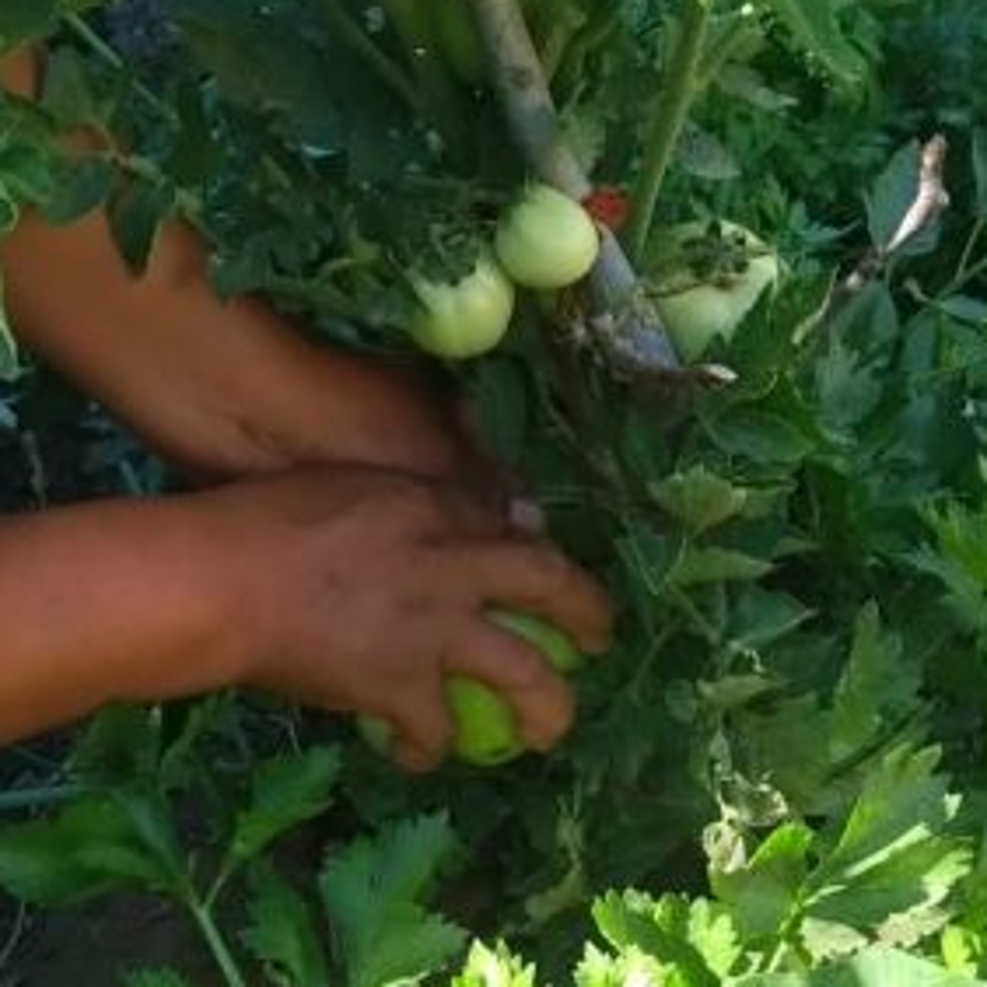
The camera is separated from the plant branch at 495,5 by 97.5 centimetres.
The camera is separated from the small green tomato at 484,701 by 112.1 centimetres.
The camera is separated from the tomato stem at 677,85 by 101.8 centimetres.
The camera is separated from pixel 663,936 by 104.6 centimetres.
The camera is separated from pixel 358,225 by 104.7 centimetres.
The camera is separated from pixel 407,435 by 116.8 centimetres.
